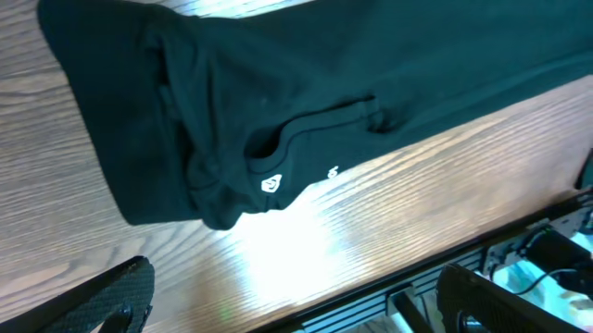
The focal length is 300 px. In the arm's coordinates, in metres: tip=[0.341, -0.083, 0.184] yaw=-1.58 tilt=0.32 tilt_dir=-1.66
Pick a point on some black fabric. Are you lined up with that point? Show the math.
Black fabric: pixel (237, 106)
Going straight down, the gripper lands at: (227, 112)
Gap right in the image ≈ 0.009 m
Gap up in the image ≈ 0.004 m
Image right, in the arm's axes = (cos(yaw), sin(yaw)) = (cos(-1.58), sin(-1.58)) = (-0.009, -1.000)
Image up, in the arm's axes = (-sin(yaw), cos(yaw)) = (1.000, -0.009)
Move = gap right × image right + gap up × image up = 0.009 × (-0.009, -1.000) + 0.004 × (1.000, -0.009) = (0.004, -0.009) m
Goal = tip + move = (0.341, -0.083) + (0.004, -0.009) = (0.345, -0.092) m
Length of the move = √(0.004² + (-0.009)²) = 0.010 m
Lined up (within 0.02 m)? 0.010 < 0.02, so yes
